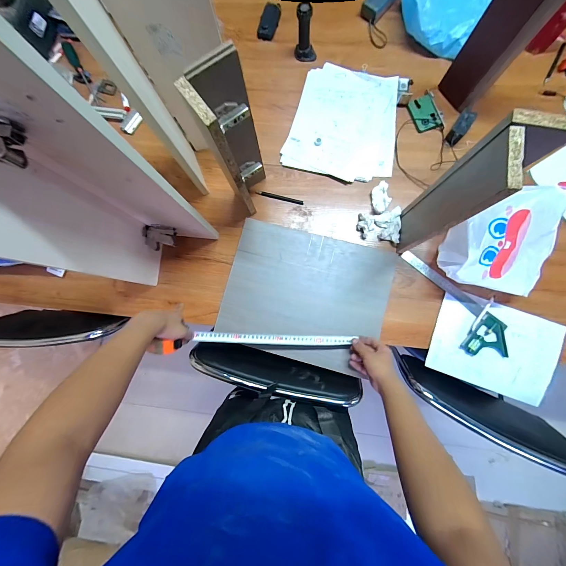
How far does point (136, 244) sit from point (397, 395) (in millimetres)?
651

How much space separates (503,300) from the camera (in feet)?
2.26

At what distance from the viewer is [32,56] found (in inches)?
8.75

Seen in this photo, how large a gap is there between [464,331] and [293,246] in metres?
0.48

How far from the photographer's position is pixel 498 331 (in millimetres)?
678

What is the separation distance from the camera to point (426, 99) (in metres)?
0.75

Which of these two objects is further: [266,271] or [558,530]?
[558,530]

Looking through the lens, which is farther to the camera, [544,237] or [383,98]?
[383,98]

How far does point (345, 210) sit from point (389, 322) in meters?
0.31

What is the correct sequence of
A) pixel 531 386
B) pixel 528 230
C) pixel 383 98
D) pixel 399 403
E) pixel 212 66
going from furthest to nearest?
pixel 383 98 → pixel 531 386 → pixel 528 230 → pixel 399 403 → pixel 212 66

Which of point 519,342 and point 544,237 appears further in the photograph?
point 519,342

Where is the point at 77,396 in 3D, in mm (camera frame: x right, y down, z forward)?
(-261, 143, 347)

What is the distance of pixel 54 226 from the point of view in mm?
446

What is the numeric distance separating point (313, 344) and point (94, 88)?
98.8cm

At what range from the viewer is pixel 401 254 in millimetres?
738

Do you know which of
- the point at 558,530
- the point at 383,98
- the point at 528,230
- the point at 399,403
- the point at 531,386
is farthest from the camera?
the point at 558,530

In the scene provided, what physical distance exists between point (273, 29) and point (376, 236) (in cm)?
67.8

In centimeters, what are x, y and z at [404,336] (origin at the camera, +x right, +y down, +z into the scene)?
(30.3, 13.3, 69.6)

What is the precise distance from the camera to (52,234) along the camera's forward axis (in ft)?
1.45

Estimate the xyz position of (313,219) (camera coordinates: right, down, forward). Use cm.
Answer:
(8.4, -17.3, 74.9)

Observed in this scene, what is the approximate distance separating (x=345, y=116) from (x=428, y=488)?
0.83m

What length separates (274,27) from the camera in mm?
798

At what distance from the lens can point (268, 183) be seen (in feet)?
2.53
